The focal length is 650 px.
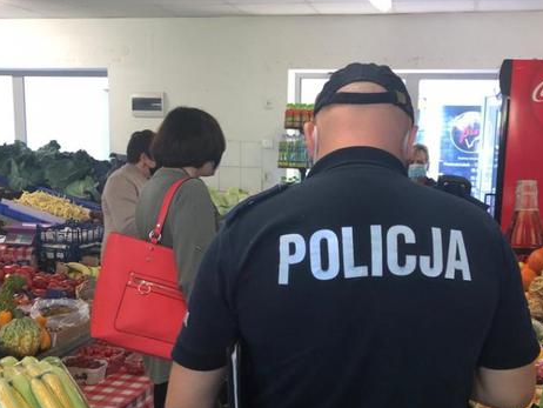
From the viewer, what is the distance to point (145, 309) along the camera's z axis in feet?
7.29

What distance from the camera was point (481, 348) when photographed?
1.19 metres

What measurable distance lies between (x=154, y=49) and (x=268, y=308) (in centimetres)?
704

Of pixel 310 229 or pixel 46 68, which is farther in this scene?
pixel 46 68

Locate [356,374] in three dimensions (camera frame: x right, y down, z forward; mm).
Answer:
(149, 297, 1118)

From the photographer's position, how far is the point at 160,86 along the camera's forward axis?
7772mm

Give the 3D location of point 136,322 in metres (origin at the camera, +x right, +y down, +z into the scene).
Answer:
(-0.46, 0.40, 2.22)

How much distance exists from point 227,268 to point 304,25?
6.37m

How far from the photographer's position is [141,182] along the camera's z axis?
440cm

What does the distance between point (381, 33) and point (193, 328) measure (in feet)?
20.4

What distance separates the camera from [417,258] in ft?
3.64

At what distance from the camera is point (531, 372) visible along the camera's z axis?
1277 millimetres

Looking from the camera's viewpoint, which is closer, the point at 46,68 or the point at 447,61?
the point at 447,61

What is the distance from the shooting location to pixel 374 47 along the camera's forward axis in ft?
22.9

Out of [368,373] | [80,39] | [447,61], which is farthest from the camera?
[80,39]

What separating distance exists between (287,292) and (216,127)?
61.9 inches

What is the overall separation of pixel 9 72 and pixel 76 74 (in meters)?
0.91

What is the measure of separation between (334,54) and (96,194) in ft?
9.57

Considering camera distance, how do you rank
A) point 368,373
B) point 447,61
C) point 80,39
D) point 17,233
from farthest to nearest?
point 80,39
point 447,61
point 17,233
point 368,373

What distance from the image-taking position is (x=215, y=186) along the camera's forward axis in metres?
7.80

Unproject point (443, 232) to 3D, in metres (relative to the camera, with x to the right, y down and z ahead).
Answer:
(0.30, 0.05, 1.13)

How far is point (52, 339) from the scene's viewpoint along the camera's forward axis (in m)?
2.80
